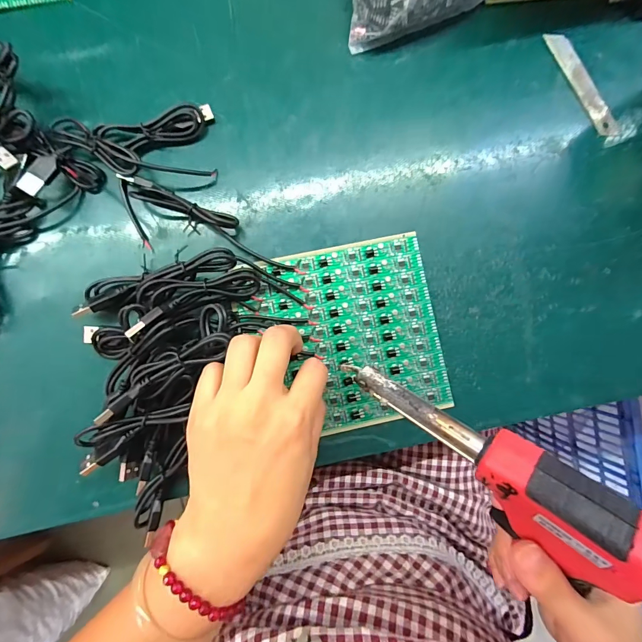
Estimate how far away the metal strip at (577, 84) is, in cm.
29.9
